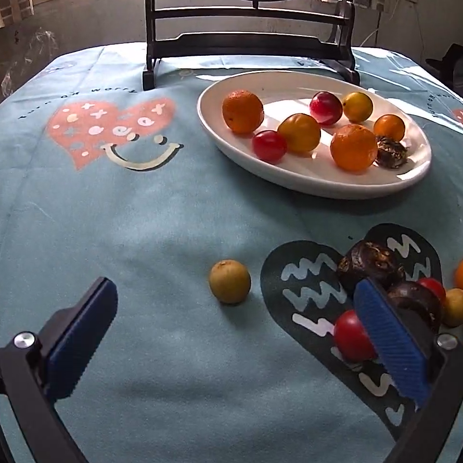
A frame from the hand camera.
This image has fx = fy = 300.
1. What's the camera's distance to the lone small yellow fruit, in centimeters? Number only.
16.4
2. Tell me the width of the lone small yellow fruit in the real world. (in centimeters) Number only.
2.5
3. Q: distance between the lone small yellow fruit at (x=229, y=280) and the blue patterned tablecloth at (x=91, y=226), in centimeters? Number only.
11.5
4. Let me check the distance from the black wooden stand at (x=250, y=48) to the white oval plate at (x=312, y=183). (in centimeters) Number only.
35.3
